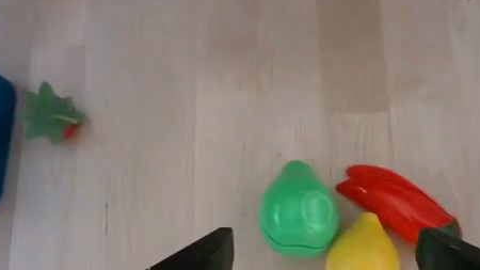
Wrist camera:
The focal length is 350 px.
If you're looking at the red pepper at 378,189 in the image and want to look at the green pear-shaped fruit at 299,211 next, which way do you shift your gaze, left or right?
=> left
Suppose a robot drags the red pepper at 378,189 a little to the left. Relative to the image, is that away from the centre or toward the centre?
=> toward the centre
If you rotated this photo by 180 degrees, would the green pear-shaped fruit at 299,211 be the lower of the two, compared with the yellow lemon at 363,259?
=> yes
